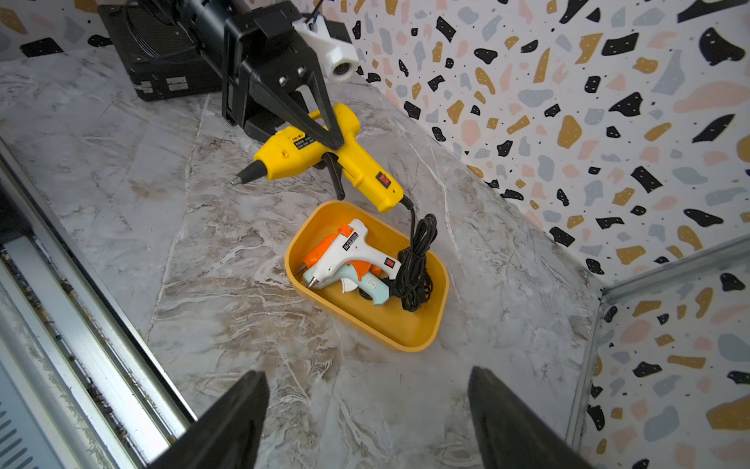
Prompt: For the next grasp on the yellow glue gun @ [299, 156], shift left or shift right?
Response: left

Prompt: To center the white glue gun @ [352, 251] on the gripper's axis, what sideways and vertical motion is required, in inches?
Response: left by 1in, then down by 4in

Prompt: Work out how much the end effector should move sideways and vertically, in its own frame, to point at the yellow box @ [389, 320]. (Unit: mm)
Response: right by 29mm, then down by 223mm

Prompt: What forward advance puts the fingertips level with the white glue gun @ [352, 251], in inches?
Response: 11in

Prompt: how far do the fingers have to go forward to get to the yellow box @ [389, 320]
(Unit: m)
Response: 0.26m

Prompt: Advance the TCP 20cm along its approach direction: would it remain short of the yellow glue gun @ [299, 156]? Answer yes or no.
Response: no

